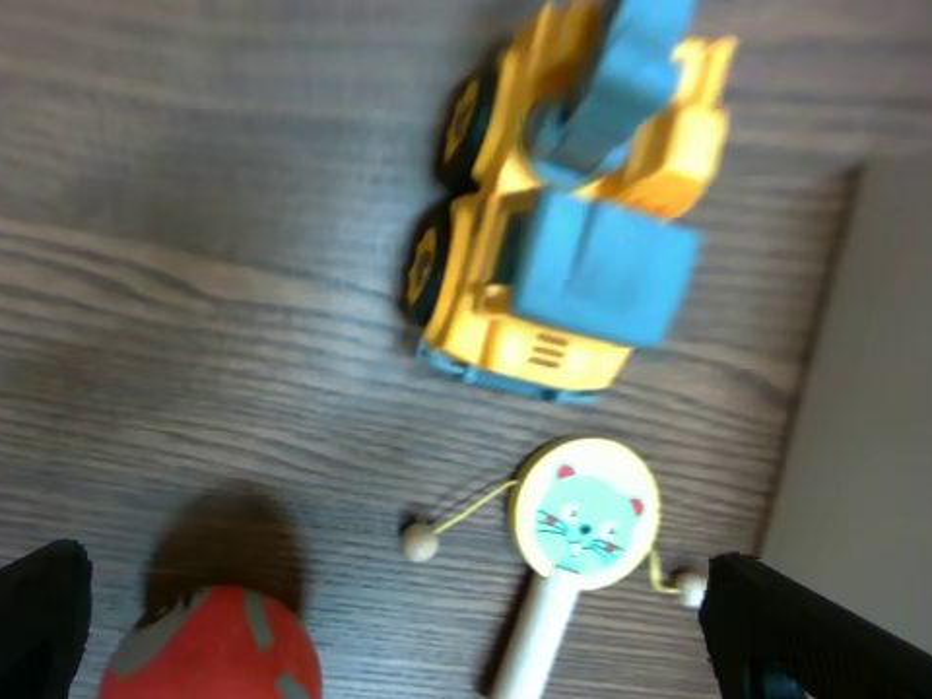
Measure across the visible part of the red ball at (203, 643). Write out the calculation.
Actual size ≈ 4.9 cm
Opposite edges: (121, 643), (311, 643)
Size in the image = 311 − 121 = 190 px
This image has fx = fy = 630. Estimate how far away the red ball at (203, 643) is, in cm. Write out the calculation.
Depth = focal length × actual size / size in the image = 630 × 4.9 / 190 = 16.2 cm
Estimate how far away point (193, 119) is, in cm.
18.3
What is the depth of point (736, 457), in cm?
22.2
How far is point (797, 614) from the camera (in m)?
0.074
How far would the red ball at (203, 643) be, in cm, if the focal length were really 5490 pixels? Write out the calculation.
Depth = focal length × actual size / size in the image = 5490 × 4.9 / 190 = 141.6 cm
